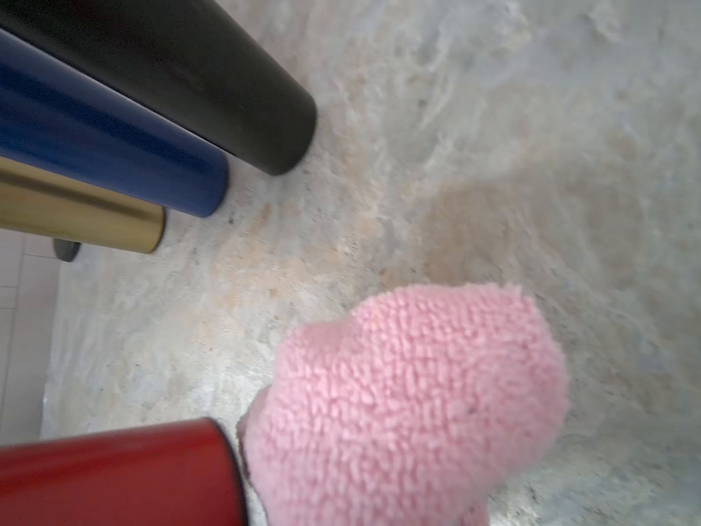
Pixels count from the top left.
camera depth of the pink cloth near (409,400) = 6 cm.
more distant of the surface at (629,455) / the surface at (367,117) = The surface at (367,117).
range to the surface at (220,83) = 17 cm.
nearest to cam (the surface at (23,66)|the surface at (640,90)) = The surface at (640,90).
